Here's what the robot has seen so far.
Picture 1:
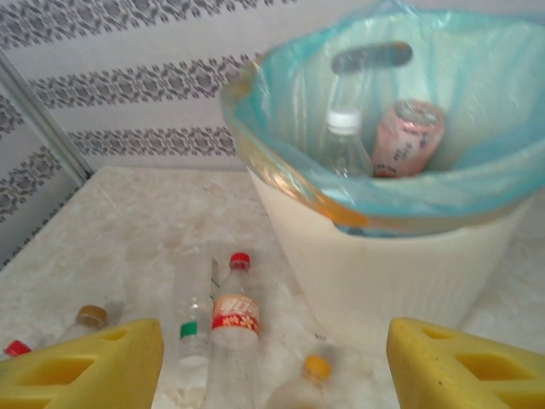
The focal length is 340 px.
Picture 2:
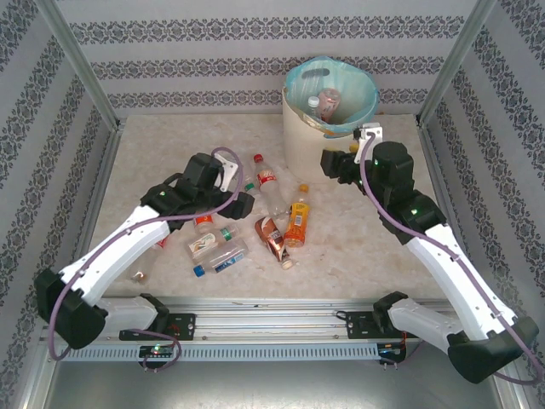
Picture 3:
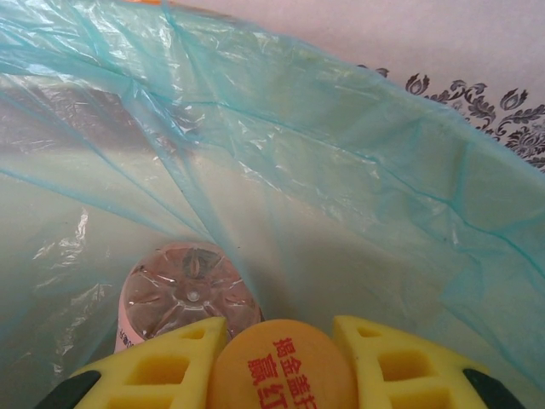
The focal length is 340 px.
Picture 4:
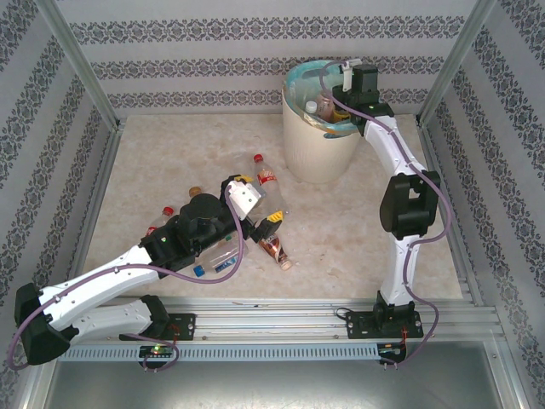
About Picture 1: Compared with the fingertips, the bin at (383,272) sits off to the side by eight centimetres to the right.
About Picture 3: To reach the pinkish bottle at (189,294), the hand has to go left.
